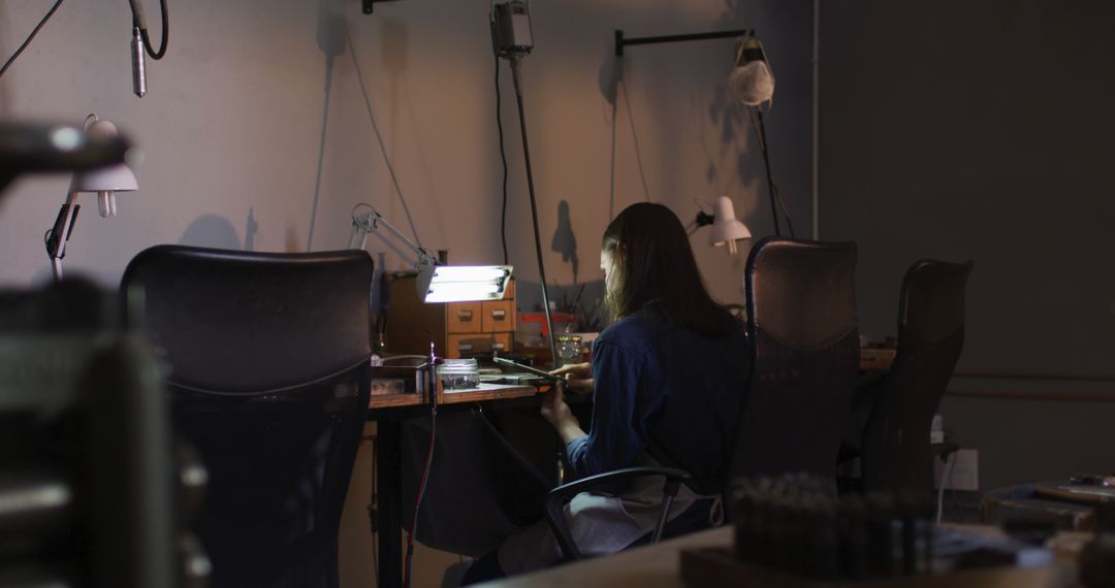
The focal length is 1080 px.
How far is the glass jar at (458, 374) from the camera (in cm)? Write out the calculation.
Endpoints: (436, 373), (479, 374)
Physical size: about 10.3 cm
Size in the image = sqrt((479 - 436)^2 + (374 - 373)^2) = 43 px
Depth = focal length * physical size / size in the image = 1080 * 10.3 / 43 = 258.7 cm
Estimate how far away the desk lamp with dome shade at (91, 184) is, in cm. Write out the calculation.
Endpoints: (111, 121), (55, 279)
Physical size: about 34.3 cm
Size in the image = sqrt((111 - 55)^2 + (279 - 121)^2) = 168 px
Depth = focal length * physical size / size in the image = 1080 * 34.3 / 168 = 220.5 cm
